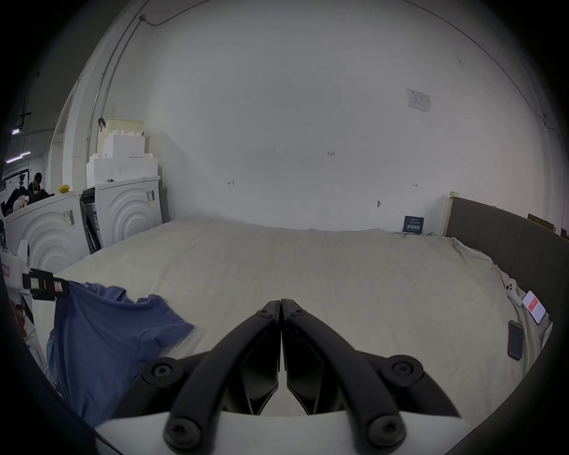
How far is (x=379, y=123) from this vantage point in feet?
2.675

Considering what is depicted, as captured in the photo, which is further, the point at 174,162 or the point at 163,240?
the point at 174,162

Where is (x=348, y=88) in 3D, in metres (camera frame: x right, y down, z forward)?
(0.401, -0.883, 0.775)

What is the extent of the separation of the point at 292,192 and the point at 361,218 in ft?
1.530

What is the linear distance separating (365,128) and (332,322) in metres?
1.043

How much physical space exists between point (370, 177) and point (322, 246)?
22.41 inches

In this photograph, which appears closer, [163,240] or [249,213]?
[163,240]

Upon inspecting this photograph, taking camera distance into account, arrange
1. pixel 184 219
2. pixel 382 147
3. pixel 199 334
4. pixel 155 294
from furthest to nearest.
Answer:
pixel 184 219 > pixel 382 147 > pixel 155 294 > pixel 199 334

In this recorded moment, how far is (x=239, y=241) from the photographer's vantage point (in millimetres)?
756

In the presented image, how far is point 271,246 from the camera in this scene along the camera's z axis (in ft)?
2.346

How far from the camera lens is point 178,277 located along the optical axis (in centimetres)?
43.5

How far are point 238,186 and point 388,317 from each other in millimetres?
1047

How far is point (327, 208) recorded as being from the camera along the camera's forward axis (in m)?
1.017

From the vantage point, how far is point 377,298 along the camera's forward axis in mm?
387

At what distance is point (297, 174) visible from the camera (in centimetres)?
98.8

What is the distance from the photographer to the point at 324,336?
0.064m

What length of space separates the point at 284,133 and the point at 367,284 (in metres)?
0.916

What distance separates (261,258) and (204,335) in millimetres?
362

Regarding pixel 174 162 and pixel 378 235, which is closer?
pixel 378 235

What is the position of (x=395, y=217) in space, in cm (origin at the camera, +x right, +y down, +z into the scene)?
(73.5, -6.9, 96.6)

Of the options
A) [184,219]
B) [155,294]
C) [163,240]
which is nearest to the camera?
[155,294]

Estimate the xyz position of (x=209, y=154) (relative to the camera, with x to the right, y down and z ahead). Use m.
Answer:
(-0.517, -0.508, 1.024)

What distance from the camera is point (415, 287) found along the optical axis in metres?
0.404
